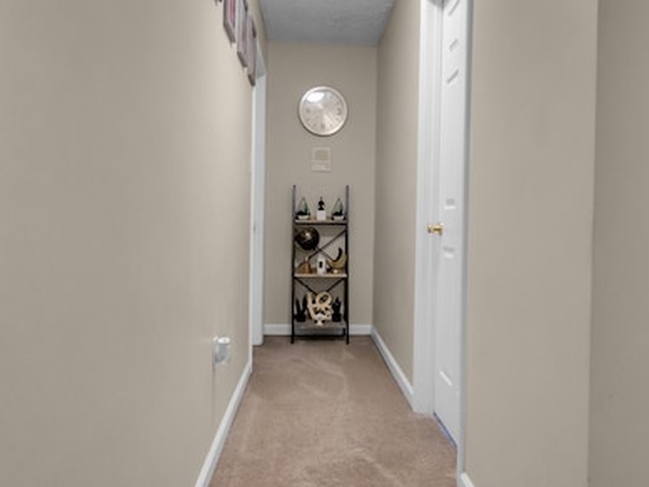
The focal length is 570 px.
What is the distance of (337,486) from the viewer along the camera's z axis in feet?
6.68

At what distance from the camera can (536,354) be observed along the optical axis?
1372 millimetres

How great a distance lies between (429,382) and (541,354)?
1.56 meters

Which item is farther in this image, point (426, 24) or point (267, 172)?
point (267, 172)

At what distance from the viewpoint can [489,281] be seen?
5.65ft

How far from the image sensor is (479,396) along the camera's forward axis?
1800mm

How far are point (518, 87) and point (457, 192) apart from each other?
907 mm

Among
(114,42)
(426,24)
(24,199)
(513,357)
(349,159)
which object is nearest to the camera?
(24,199)

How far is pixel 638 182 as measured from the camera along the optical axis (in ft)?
3.48

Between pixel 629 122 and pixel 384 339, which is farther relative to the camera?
pixel 384 339

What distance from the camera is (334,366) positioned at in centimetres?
377

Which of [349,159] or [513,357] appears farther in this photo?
[349,159]

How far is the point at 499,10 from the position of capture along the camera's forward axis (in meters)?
1.68

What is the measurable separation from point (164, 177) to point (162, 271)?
0.22 m

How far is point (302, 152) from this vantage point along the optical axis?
4.78m

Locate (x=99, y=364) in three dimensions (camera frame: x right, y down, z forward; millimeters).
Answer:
(-377, 203, 976)

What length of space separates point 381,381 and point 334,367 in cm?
40

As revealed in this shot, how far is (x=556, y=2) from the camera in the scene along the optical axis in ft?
4.23

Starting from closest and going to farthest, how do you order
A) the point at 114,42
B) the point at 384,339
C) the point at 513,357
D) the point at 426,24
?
the point at 114,42, the point at 513,357, the point at 426,24, the point at 384,339

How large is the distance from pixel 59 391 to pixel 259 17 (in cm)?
358

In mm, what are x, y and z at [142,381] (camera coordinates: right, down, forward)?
(-385, 292, 1231)

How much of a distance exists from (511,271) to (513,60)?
0.58m

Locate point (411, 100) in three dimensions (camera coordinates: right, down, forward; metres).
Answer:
(0.49, -0.80, 3.19)
